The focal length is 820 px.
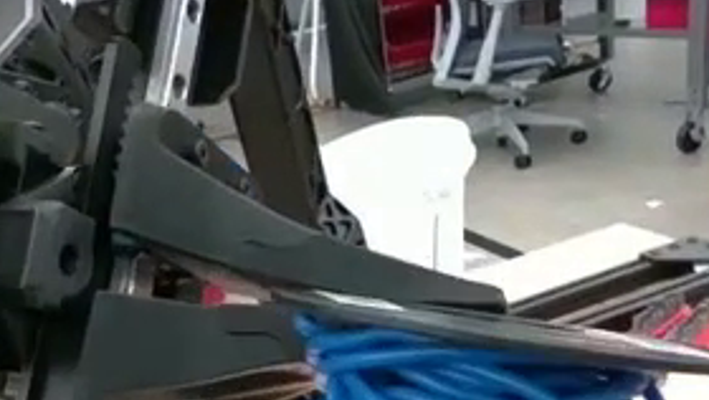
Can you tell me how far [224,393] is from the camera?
6.21 inches

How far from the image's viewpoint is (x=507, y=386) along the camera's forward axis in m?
0.12

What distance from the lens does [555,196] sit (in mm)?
3284

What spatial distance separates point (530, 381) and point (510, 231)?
9.602ft

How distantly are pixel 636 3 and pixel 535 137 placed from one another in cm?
67.2

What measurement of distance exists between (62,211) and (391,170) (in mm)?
1673

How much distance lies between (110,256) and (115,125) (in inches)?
1.20

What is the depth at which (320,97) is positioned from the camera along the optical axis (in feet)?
17.21

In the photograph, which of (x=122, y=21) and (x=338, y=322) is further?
(x=122, y=21)

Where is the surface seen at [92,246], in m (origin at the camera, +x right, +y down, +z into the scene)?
(-0.054, 0.009, 0.162)

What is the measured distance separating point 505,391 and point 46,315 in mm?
90

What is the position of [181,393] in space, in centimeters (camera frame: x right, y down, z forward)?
(-3.4, 3.8, 15.4)

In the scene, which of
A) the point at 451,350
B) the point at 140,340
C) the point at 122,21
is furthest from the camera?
the point at 122,21

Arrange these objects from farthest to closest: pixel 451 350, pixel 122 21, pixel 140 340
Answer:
pixel 122 21
pixel 140 340
pixel 451 350

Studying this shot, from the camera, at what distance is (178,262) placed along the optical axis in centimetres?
16.3

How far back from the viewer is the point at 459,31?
3680 millimetres

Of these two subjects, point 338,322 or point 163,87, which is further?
point 163,87

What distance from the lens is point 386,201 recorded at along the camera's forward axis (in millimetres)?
1754

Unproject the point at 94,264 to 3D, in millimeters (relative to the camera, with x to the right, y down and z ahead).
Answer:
(-53, 13, 162)

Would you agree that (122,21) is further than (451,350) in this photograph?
Yes

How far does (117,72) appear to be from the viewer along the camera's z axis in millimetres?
180

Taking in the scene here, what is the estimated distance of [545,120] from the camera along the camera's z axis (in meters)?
3.81

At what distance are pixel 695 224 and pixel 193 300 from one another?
2.92m
